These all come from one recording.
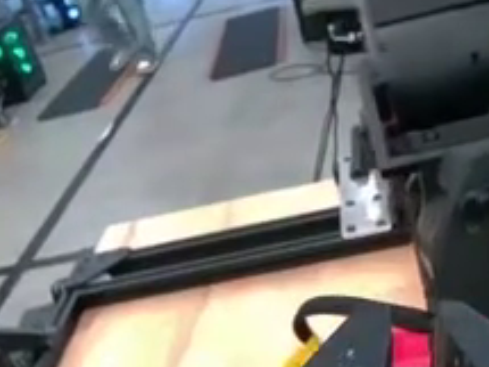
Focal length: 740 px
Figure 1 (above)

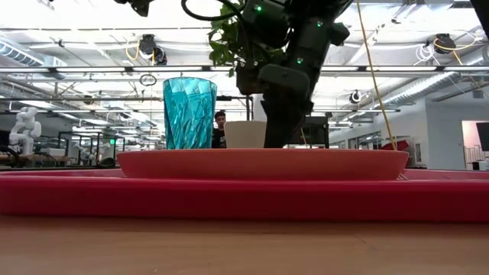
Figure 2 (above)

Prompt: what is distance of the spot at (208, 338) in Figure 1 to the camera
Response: about 0.67 meters

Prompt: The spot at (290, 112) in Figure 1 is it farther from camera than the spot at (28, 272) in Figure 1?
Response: yep

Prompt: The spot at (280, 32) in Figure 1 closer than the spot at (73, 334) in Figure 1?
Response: nope

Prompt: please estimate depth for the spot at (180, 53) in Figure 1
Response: about 5.05 meters

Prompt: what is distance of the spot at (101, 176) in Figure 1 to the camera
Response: about 3.51 meters

